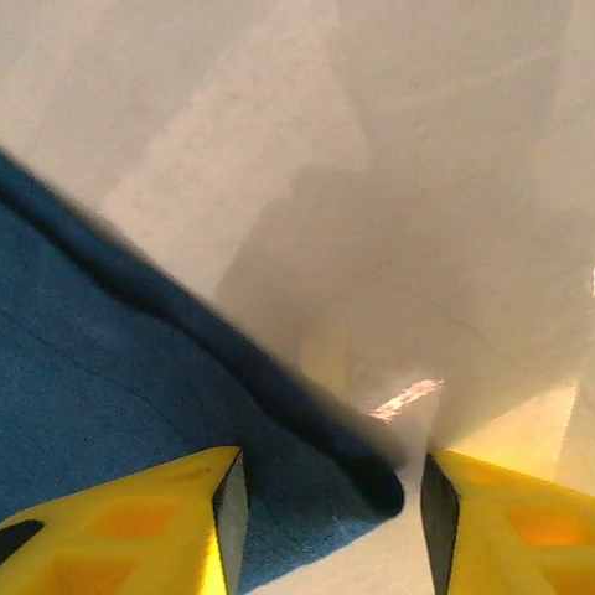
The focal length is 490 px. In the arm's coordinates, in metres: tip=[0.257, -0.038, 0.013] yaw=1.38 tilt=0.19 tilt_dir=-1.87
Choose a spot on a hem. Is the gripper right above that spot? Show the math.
Hem: pixel (357, 477)
Going straight down, the gripper lands at: (337, 470)
Gap right in the picture ≈ 0.003 m
Gap up in the picture ≈ -0.001 m
Picture right, in the arm's axes = (cos(yaw), sin(yaw)) = (cos(1.38), sin(1.38)) = (0.190, 0.982)
Picture up, in the arm's axes = (-sin(yaw), cos(yaw)) = (-0.982, 0.190)
Move = gap right × picture right + gap up × picture up = 0.003 × (0.190, 0.982) + (-0.001) × (-0.982, 0.190) = (0.002, 0.003) m
Goal = tip + move = (0.257, -0.038) + (0.002, 0.003) = (0.259, -0.035) m
Length of the move = √(0.002² + 0.003²) = 0.004 m
Lined up (within 0.02 m)? 0.004 < 0.02, so yes
